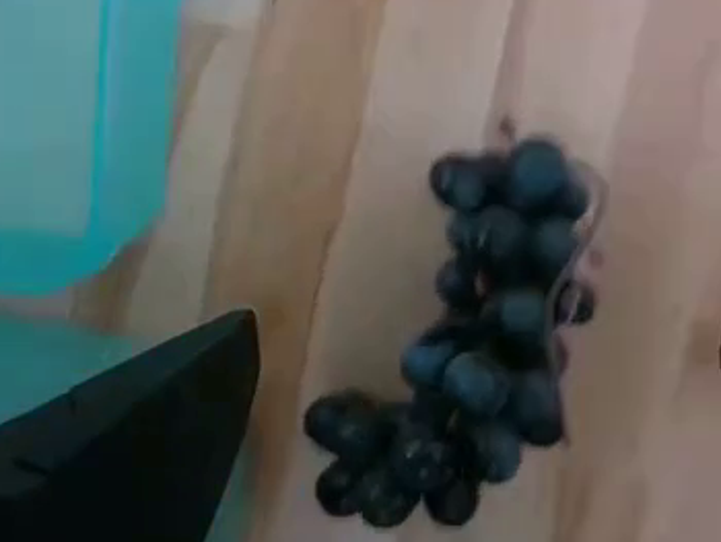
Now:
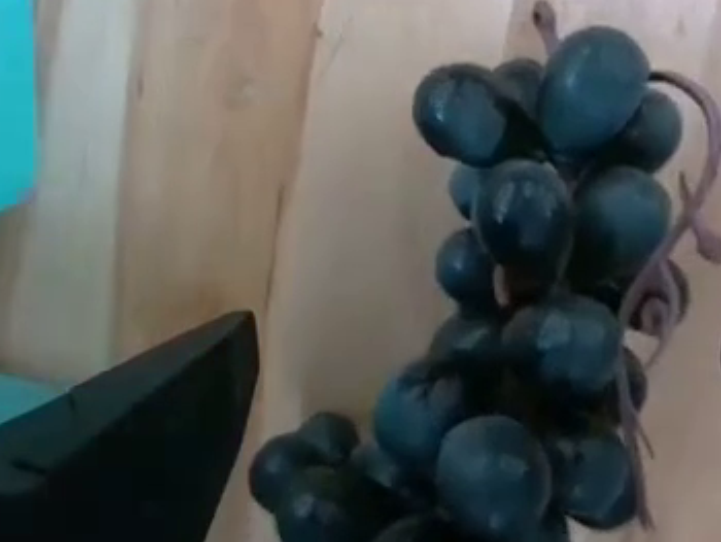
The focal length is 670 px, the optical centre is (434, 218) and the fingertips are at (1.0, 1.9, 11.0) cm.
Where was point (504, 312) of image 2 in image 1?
[479, 303]
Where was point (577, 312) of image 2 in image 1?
[525, 293]
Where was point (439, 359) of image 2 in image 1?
[440, 331]
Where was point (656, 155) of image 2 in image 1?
[571, 210]
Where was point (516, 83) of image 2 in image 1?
[490, 165]
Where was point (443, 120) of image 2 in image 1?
[447, 184]
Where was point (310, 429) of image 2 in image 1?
[344, 393]
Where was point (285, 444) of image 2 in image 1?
[330, 400]
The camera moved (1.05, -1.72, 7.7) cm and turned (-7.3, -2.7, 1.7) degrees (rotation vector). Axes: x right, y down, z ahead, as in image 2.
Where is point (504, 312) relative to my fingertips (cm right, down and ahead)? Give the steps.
In image 1: (479, 303)
Lens distortion: small
Without the rotation = (479, 303) rotated by (7.3, 2.7, -1.7) degrees = (512, 216)
Parallax in y = 216 - 312 = -96 px
Pixels from centre = 216 - 218 = -2 px
Depth = (focal length * move down - pixels from centre * move ahead) / parallax = (670 * (-1.72) - (-2) * 7.7) / (-96) = (-1152.4 - (-15.4)) / (-96) = -1137 / (-96) = 11.8 cm
Right of the camera = (x - centre x) * depth / focal length = (504 - 434) * 11.8 / 670 = 1.2 cm
Down from the camera = (y - centre y) * depth / focal length = (312 - 218) * 11.8 / 670 = 1.7 cm
Offset = (right, down, depth) - fingertips = (1.2, 1.7, 11.8) - (1.0, 1.9, 11.0) = (0.2, -0.2, 0.8) cm
Would the fingertips close on that exact spot? maybe
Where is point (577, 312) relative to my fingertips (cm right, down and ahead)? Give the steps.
In image 1: (525, 293)
Lens distortion: small
Without the rotation = (525, 293) rotated by (7.3, 2.7, -1.7) degrees = (558, 204)
Parallax in y = 204 - 312 = -108 px
Pixels from centre = 204 - 218 = -14 px
Depth = (focal length * move down - pixels from centre * move ahead) / parallax = (670 * (-1.72) - (-14) * 7.7) / (-108) = (-1152.4 - (-107.8)) / (-108) = -1044.6 / (-108) = 9.7 cm
Right of the camera = (x - centre x) * depth / focal length = (577 - 434) * 9.7 / 670 = 2.1 cm
Down from the camera = (y - centre y) * depth / focal length = (312 - 218) * 9.7 / 670 = 1.4 cm
Offset = (right, down, depth) - fingertips = (2.1, 1.4, 9.7) - (1.0, 1.9, 11.0) = (1.1, -0.5, -1.3) cm
Would the fingertips close on that exact spot? yes
